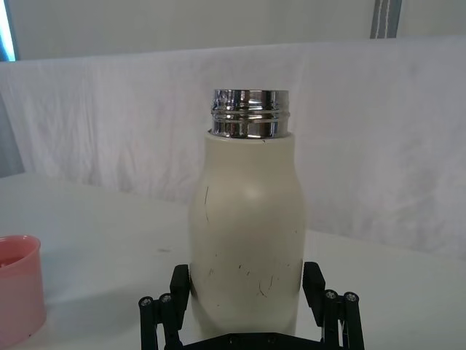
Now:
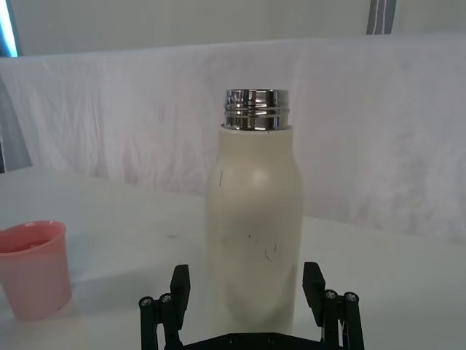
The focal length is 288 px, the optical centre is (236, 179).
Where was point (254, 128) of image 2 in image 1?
[247, 136]
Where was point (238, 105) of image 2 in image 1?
[228, 107]
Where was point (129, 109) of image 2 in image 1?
[124, 114]
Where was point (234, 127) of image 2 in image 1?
[223, 134]
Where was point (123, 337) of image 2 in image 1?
out of view
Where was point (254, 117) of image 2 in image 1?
[247, 121]
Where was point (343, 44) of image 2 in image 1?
[346, 48]
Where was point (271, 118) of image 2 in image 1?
[268, 123]
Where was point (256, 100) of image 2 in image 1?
[250, 101]
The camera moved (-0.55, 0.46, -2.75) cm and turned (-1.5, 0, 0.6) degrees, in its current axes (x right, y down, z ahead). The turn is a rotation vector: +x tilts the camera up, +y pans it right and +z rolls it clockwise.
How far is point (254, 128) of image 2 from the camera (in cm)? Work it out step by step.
Same point in image 1: (247, 136)
Lens distortion: small
With the camera's turn undone = (247, 136) rotated by (1.5, 0, -0.6) degrees = (247, 128)
Disparity in x = 247 - 254 = -7 px, too small to triangulate
Depth by eye ~ 16.5 cm
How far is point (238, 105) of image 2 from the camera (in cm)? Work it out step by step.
Same point in image 1: (228, 107)
Lens distortion: small
With the camera's turn undone = (228, 107) rotated by (1.5, 0, -0.6) degrees = (227, 99)
Disparity in x = 227 - 238 = -11 px
Pixels from centre = 227 - 236 = -9 px
Depth = (focal length * move right - pixels from centre * move ahead) / disparity = (288 * (-0.55) - (-9) * (-2.75)) / (-11) = (-158.4 - 24.75) / (-11) = -183.15 / (-11) = 16.7 cm
